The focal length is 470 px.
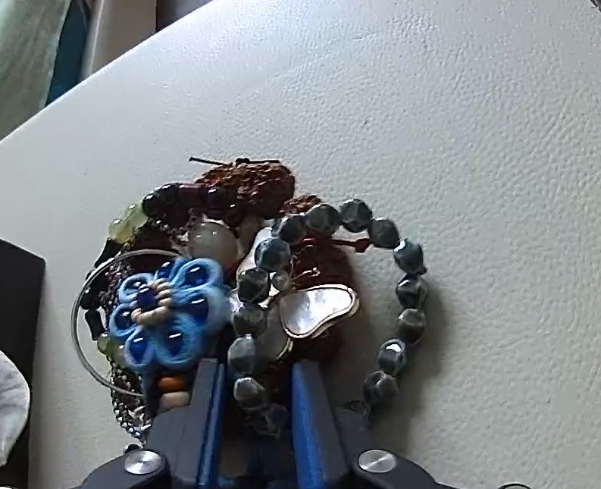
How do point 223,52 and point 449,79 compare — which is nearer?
point 449,79

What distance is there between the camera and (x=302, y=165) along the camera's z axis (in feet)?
0.543

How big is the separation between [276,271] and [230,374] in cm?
2.9

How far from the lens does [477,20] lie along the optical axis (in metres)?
0.155

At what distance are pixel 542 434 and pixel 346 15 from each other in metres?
0.173

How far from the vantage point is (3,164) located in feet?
0.873

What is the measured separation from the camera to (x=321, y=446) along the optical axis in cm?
8.1

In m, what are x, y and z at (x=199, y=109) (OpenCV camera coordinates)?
(-0.044, -0.061, 0.200)

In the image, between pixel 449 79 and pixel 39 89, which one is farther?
pixel 39 89

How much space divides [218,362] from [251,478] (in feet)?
0.111

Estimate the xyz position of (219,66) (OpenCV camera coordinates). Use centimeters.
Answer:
(-3.7, -8.4, 20.6)

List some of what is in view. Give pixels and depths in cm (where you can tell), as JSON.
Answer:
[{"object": "grey bead bracelet", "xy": [410, 294]}, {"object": "white table", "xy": [512, 188], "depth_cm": 13.0}, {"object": "shell butterfly", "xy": [319, 313], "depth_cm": 12.0}, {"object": "blue felt flower", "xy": [171, 313], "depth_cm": 12.4}]

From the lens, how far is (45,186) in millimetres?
233

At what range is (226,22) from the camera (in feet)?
0.715

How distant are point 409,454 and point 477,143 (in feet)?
0.314

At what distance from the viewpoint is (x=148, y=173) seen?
19.9 centimetres

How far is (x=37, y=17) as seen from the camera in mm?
509

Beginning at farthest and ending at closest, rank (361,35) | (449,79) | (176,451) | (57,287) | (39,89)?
1. (39,89)
2. (57,287)
3. (361,35)
4. (449,79)
5. (176,451)
